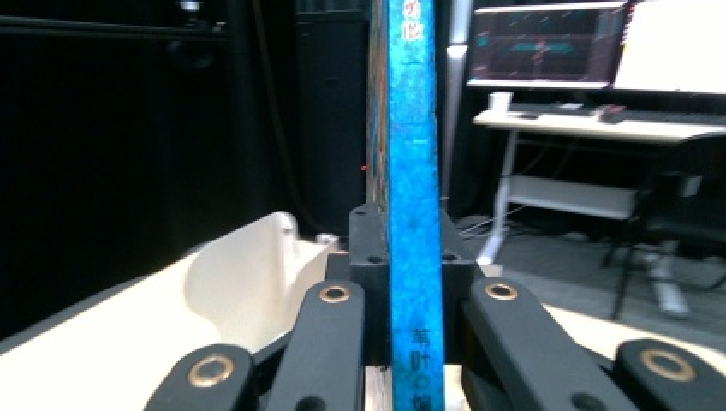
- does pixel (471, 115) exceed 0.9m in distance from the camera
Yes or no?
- Yes
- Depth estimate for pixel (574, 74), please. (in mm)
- 1687mm
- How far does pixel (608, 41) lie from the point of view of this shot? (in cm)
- 159.2cm
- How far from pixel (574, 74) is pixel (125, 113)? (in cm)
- 184.3cm
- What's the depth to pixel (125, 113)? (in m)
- 1.250m
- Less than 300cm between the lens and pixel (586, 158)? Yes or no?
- Yes
